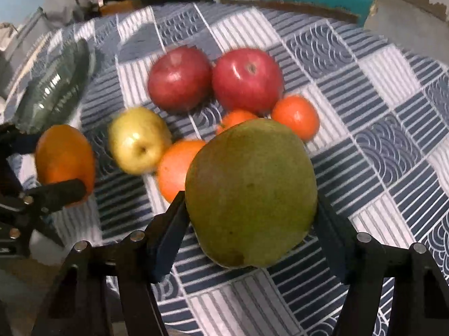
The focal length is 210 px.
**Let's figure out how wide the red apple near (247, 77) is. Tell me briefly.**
Looks like 6.6 cm.

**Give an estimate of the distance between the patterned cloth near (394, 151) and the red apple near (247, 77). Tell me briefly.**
That's roughly 17.6 cm.

